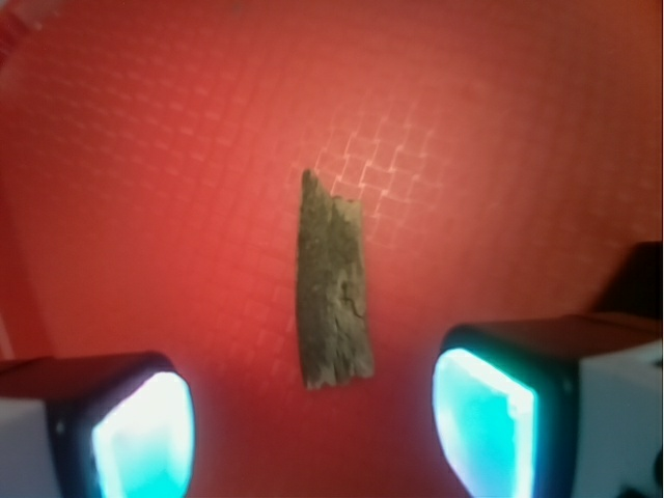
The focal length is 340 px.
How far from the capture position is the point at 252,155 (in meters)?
0.123

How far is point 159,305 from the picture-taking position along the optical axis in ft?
0.409

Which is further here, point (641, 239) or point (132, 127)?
point (132, 127)

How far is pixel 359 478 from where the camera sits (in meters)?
0.113

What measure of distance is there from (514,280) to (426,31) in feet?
0.302

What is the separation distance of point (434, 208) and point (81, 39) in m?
0.161

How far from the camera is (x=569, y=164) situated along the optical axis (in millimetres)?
109

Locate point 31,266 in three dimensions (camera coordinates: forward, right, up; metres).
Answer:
(0.132, -0.116, -0.005)

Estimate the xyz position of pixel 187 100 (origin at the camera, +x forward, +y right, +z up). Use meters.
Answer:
(0.127, -0.049, 0.059)

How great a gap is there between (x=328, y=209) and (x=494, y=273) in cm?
5.9

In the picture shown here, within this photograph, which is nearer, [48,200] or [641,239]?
[641,239]

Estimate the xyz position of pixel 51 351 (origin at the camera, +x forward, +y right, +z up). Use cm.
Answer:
(12.7, -10.4, -3.8)

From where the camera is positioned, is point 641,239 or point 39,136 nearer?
point 641,239

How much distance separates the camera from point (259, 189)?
0.122 m

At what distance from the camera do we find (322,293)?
10.3cm

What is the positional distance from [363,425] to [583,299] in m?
0.084

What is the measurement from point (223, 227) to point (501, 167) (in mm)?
98

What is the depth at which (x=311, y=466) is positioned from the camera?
0.377ft

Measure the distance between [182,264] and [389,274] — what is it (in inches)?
2.92

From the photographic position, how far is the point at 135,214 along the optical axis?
0.419 ft

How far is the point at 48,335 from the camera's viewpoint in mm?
128
